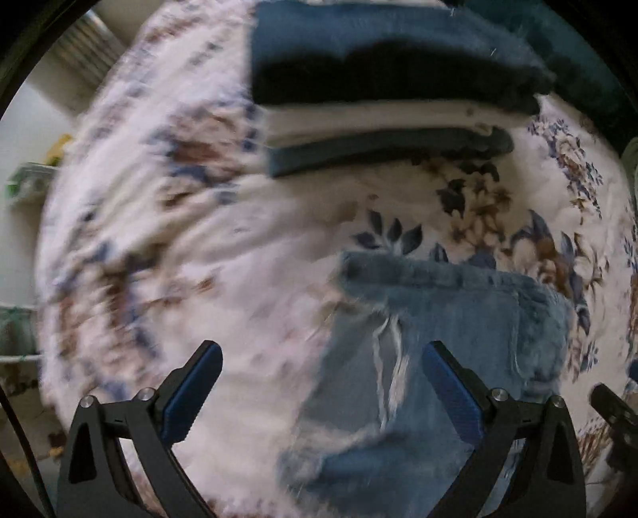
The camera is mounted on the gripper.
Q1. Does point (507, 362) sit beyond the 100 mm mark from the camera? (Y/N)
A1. Y

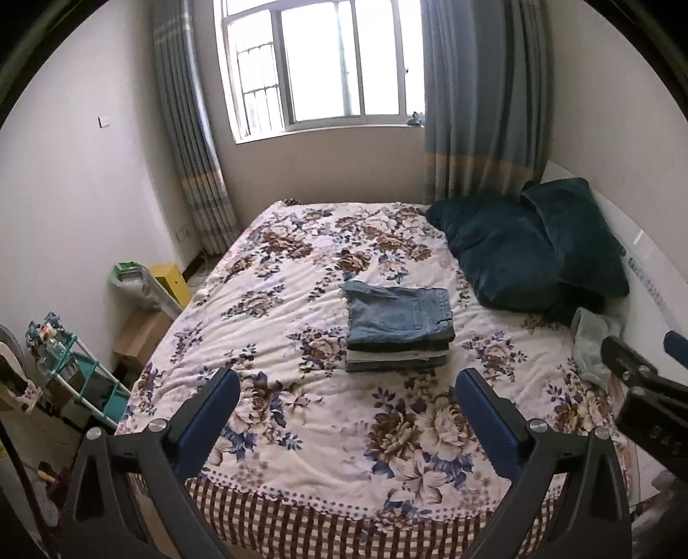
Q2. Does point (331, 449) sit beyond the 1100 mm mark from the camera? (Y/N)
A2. N

